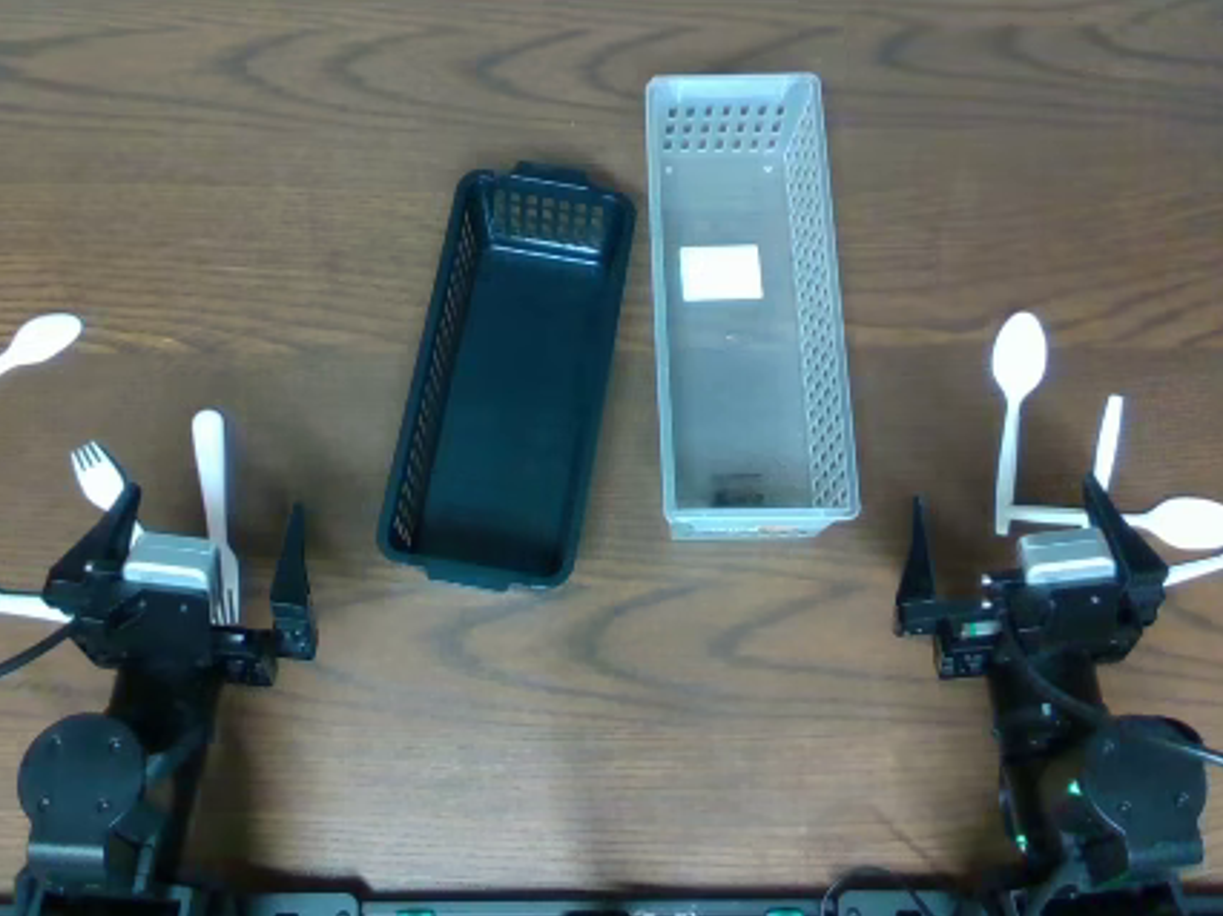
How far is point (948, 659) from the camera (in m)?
0.714
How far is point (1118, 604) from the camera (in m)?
0.728
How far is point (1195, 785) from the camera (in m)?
0.590
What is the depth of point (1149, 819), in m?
0.584
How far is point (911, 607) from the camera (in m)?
0.708
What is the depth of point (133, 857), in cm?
61.8
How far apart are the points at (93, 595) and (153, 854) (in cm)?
13.6
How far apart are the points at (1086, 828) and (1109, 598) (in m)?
0.175
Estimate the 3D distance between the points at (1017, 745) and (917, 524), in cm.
13.2
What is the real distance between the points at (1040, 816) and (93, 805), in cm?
46.1
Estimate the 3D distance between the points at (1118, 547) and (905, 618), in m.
0.120
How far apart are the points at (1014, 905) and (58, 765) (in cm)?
47.2
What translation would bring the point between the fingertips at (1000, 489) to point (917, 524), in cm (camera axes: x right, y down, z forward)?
-5.2, 1.9, -1.3
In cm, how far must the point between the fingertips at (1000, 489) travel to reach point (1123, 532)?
7.2
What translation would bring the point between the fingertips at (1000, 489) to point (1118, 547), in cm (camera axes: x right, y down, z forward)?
4.5, 2.9, -5.0
